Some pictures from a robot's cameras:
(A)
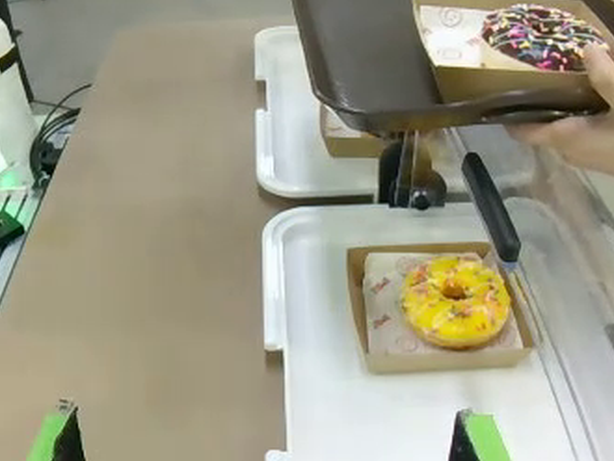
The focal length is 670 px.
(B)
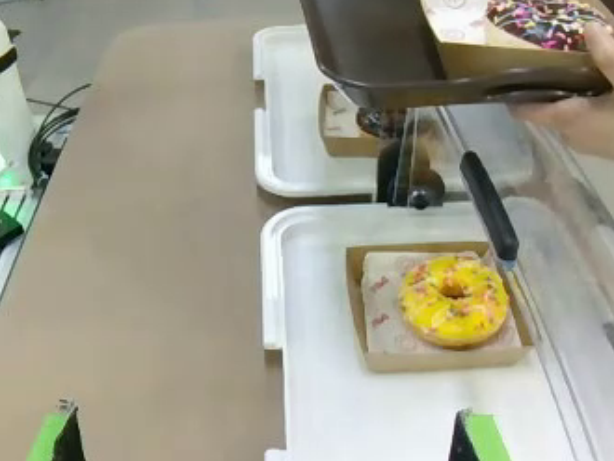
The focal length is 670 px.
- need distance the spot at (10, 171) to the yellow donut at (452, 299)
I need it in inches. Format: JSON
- {"estimate_in": 30}
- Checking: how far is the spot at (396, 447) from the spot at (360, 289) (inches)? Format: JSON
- {"estimate_in": 6}
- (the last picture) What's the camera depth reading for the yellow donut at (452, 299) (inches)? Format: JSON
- {"estimate_in": 22}
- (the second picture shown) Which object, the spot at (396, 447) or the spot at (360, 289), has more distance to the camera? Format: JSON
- {"estimate": "spot at (360, 289)"}
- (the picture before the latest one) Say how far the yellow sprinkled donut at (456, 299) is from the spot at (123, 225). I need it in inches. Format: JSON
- {"estimate_in": 14}
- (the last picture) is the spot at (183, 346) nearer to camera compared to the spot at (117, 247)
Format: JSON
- {"estimate": true}
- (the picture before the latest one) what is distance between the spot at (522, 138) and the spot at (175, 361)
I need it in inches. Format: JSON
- {"estimate_in": 13}
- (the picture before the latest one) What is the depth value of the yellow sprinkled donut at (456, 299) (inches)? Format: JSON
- {"estimate_in": 22}
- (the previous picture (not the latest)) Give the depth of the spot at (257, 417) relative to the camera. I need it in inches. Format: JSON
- {"estimate_in": 20}
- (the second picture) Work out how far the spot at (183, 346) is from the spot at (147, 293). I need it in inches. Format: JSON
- {"estimate_in": 3}
